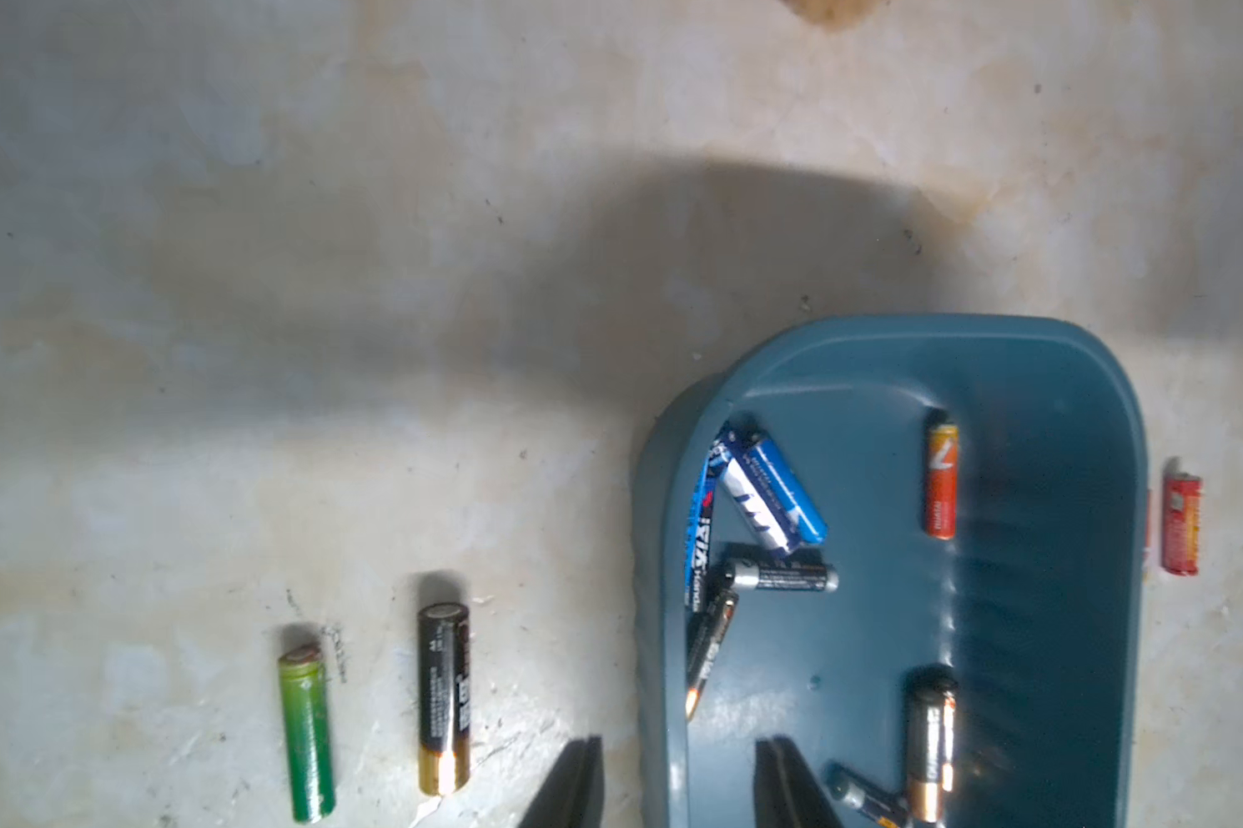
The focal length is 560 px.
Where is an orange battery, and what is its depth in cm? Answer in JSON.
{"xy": [943, 434], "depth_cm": 21.7}
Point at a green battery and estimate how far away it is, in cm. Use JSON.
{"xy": [304, 663], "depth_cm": 14.7}
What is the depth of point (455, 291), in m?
0.16
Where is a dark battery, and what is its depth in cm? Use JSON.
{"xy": [443, 621], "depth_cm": 15.5}
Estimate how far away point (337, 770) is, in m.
0.16
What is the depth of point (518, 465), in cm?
17.0
